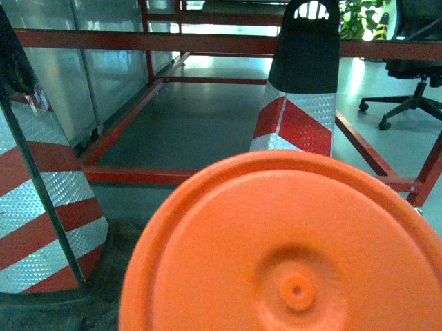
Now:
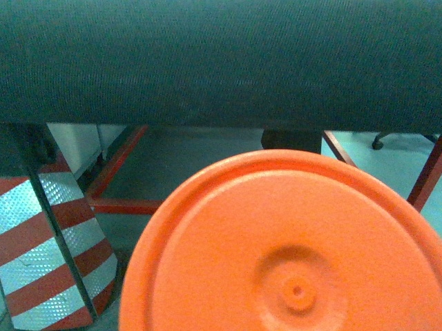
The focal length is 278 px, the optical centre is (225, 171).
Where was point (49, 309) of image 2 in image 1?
[28, 267]
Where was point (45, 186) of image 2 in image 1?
[20, 117]
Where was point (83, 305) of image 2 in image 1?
[66, 264]
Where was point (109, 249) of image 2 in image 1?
[99, 211]
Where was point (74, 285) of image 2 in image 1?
[56, 240]
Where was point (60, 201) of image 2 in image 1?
[39, 140]
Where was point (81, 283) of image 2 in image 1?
[65, 239]
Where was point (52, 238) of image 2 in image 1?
[29, 181]
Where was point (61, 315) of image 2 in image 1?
[42, 275]
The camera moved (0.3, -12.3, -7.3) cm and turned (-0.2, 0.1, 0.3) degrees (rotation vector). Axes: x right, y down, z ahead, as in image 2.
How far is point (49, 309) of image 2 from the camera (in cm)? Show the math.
Match in image 1: (28, 267)
Lens distortion: small
Without the rotation = (28, 267) rotated by (0.2, -0.1, -0.3) degrees = (28, 267)
Disparity in y = 267 - 309 = -42 px
Pixels from centre = 267 - 171 = 96 px
Depth = (focal length · move down - pixels from centre · move ahead) / disparity = (278 · (-12.3) - 96 · (-7.3)) / (-42) = (-3419.4 - (-700.8)) / (-42) = -2718.6 / (-42) = 64.7 cm
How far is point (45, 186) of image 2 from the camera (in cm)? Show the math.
Match in image 1: (20, 117)
Lens distortion: small
Without the rotation = (20, 117) rotated by (0.2, -0.1, -0.3) degrees = (19, 117)
Disparity in y = 117 - 186 = -69 px
Pixels from centre = 117 - 171 = -54 px
Depth = (focal length · move down - pixels from centre · move ahead) / disparity = (278 · (-12.3) - (-54) · (-7.3)) / (-69) = (-3419.4 - 394.2) / (-69) = -3813.6 / (-69) = 55.3 cm
